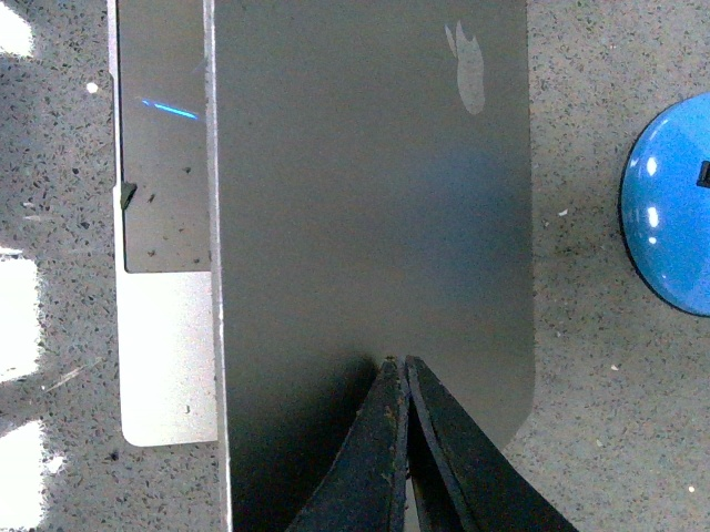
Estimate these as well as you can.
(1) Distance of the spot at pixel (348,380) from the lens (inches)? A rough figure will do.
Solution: Roughly 4 inches from the viewpoint.
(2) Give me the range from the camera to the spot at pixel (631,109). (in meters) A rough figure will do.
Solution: Maybe 0.27 meters.
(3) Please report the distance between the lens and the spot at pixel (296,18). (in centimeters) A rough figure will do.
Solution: Depth: 9 centimeters.
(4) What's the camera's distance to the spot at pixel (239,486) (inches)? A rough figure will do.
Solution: Looks like 3 inches.
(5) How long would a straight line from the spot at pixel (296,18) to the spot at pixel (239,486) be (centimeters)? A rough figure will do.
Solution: About 9 centimeters apart.
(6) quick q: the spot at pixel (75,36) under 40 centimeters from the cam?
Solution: yes
